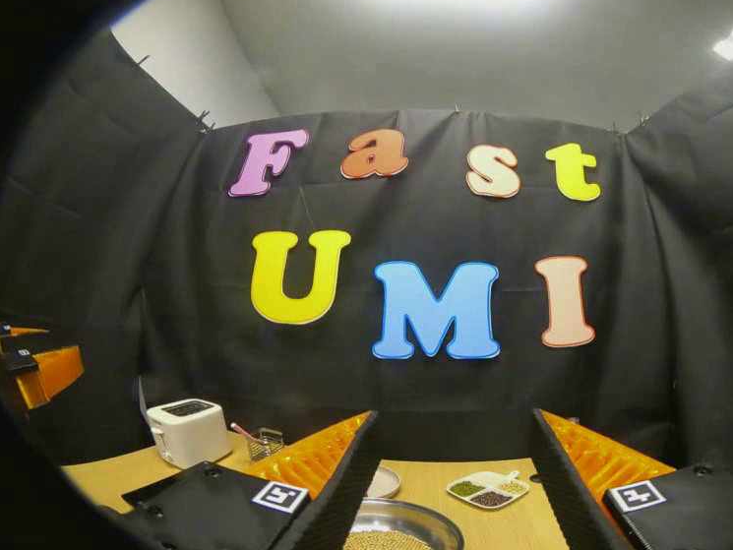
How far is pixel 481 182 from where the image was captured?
1.001 meters

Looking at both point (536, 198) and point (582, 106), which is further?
point (582, 106)

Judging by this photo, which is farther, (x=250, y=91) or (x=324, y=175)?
(x=250, y=91)

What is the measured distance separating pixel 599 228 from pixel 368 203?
0.811 metres

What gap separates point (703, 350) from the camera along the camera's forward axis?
1.418 ft

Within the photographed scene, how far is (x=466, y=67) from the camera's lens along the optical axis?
1.884 meters

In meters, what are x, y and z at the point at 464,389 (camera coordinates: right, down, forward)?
(0.263, 0.369, 0.810)

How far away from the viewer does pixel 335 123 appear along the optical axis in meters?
1.225

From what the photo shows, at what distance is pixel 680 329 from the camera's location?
534 millimetres

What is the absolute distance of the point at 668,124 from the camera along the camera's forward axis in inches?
25.50

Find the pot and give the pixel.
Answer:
[401, 546]

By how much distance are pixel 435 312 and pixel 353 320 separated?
24.3 centimetres

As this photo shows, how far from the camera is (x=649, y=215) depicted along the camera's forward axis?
2.503ft

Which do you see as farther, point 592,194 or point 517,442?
point 592,194

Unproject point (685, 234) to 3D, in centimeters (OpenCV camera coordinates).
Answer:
(94.8, -15.8, 58.9)

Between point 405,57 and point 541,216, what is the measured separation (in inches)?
78.94

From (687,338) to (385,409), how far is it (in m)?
0.906

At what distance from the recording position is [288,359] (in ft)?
3.079
